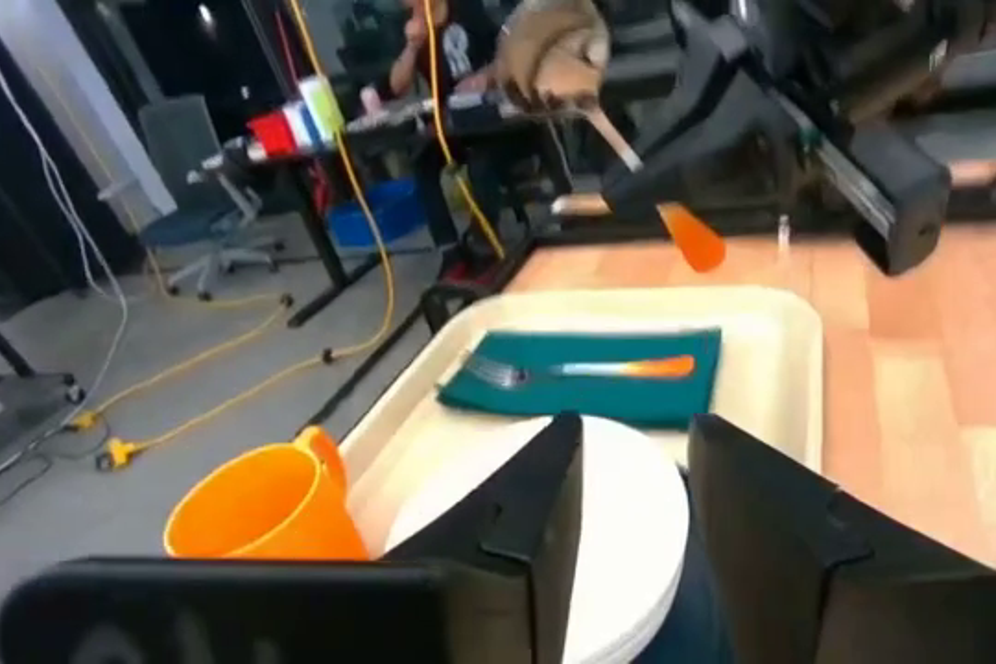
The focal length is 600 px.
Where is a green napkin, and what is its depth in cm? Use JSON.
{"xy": [644, 403], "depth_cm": 45.6}
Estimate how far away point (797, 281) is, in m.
0.580
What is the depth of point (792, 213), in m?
0.651
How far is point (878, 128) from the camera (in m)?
0.238
